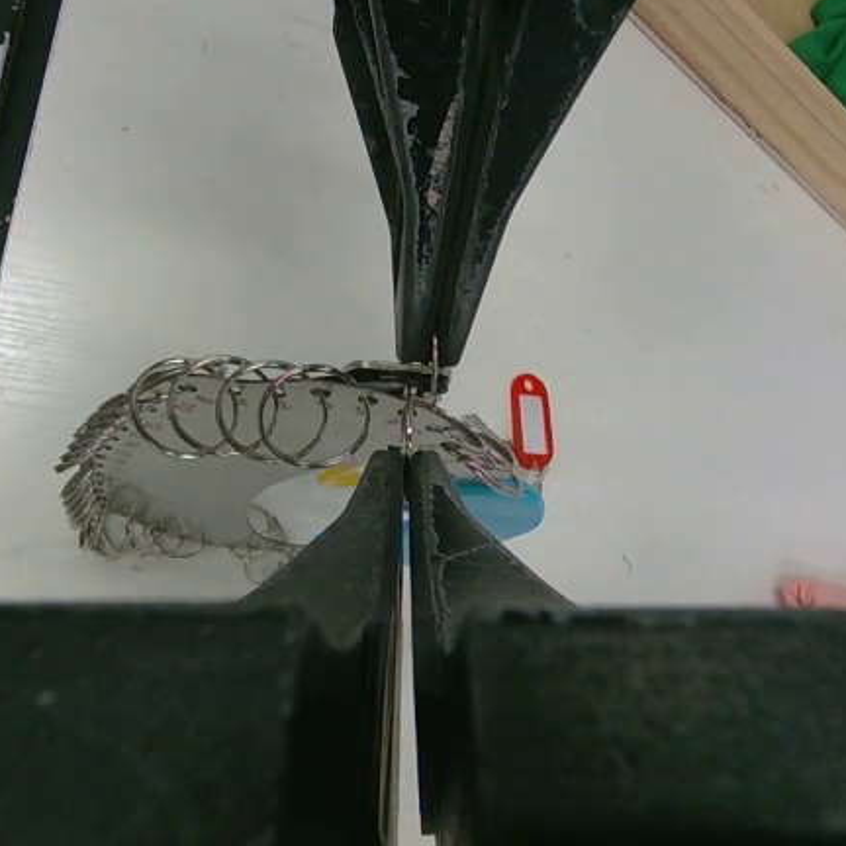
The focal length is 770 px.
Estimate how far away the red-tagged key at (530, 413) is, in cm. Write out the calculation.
True span: about 4.8 cm
Edges: (528, 374), (535, 468)
Apparent span = sqrt((535 - 528)^2 + (468 - 374)^2) = 94 px
Distance = focal length * true span / apparent span = 770 * 4.8 / 94 = 39.3 cm
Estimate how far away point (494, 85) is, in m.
0.118
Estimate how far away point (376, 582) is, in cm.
8.4
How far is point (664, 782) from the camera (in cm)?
3.0
